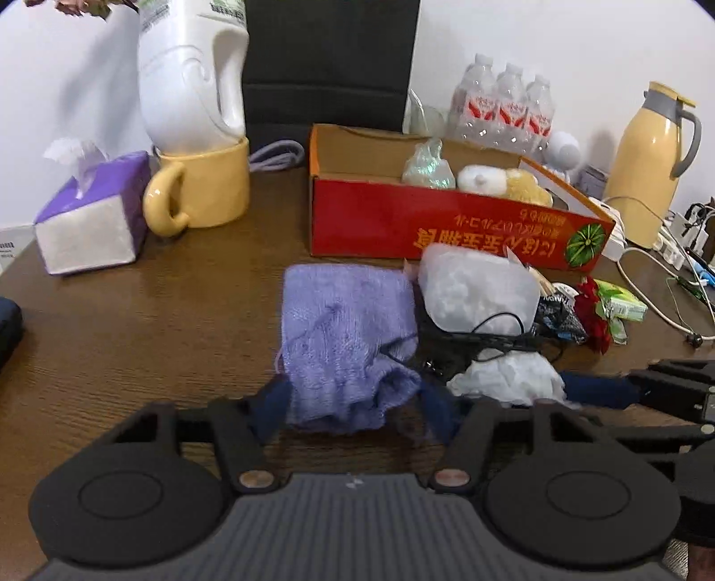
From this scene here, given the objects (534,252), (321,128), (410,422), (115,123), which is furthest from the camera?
(115,123)

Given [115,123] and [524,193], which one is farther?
[115,123]

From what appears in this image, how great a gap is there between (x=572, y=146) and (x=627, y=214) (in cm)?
16.6

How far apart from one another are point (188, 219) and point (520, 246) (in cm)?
32.4

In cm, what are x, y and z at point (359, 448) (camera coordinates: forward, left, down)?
(15.7, -0.2, 7.5)

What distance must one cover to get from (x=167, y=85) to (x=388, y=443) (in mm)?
311

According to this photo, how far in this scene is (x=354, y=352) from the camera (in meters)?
0.17

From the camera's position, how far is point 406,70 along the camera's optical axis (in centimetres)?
38.4

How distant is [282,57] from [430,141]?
24.1 cm

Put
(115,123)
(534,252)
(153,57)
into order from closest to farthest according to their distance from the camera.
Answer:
(153,57) → (534,252) → (115,123)

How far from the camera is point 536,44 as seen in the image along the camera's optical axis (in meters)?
0.42

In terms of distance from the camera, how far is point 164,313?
8.30 inches

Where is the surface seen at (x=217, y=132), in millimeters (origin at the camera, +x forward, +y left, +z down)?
(256, 124, -150)

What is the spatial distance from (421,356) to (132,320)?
0.20 meters

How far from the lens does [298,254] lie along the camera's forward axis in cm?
28.2

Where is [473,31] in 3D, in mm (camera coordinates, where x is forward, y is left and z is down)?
(418, -205, -471)

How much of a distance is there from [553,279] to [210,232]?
0.35 meters

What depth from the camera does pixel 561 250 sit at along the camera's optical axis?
0.30 m

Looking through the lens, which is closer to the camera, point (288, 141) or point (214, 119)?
point (214, 119)

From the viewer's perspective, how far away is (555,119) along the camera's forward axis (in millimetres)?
518

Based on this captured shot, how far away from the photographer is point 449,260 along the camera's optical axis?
19.0cm

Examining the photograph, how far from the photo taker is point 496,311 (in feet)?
0.58
